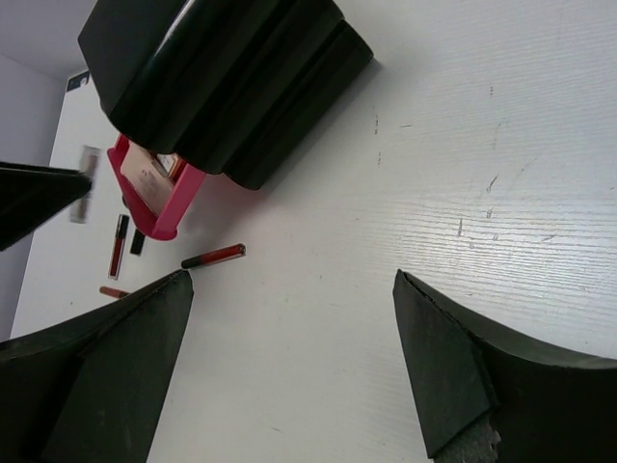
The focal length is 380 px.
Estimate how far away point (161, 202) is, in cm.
41.7
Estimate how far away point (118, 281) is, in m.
0.60
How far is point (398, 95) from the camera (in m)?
0.37
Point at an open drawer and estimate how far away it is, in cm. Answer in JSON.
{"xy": [145, 193], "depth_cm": 43.1}
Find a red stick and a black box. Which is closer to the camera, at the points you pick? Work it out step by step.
Red stick: at (214, 256), depth: about 46.6 cm
Black box: at (222, 87), depth: about 31.3 cm
Comparison: 31.3 < 46.6
Closer to the camera: black box
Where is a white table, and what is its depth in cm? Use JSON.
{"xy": [434, 193], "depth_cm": 33.0}
